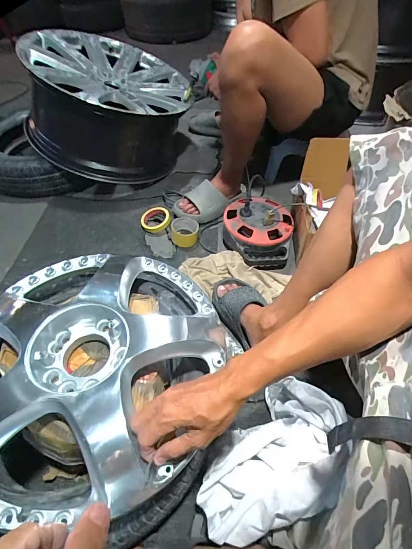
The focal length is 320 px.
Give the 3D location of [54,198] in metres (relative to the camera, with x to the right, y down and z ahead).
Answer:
(-0.539, -0.271, 1.121)

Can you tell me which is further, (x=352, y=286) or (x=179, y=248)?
(x=179, y=248)

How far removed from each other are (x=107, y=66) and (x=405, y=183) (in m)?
1.179

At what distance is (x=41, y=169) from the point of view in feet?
3.476

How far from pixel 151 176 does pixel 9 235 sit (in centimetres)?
51.0

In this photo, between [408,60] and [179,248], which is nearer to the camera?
[179,248]

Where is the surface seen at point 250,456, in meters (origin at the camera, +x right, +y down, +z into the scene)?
(0.073, 0.300, 0.521)

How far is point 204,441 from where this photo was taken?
1.222 ft

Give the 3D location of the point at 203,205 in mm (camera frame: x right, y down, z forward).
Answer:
(-7, -226, 1029)

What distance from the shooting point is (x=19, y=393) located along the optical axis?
1.427ft

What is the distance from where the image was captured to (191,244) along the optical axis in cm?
96.6

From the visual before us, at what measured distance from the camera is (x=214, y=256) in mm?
900

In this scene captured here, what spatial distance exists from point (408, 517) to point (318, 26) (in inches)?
37.25

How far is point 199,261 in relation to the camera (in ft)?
2.950

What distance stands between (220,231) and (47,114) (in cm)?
64.3

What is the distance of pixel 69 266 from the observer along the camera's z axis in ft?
2.080

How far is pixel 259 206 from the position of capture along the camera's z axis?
96.2 cm

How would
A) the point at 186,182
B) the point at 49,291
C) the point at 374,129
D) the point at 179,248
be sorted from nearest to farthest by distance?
the point at 49,291 < the point at 179,248 < the point at 186,182 < the point at 374,129

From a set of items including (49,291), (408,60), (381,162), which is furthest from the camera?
(408,60)

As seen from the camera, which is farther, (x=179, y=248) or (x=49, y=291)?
(x=179, y=248)

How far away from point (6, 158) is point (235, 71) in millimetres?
872

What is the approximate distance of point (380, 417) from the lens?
295mm

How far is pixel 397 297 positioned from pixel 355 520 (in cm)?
20.6
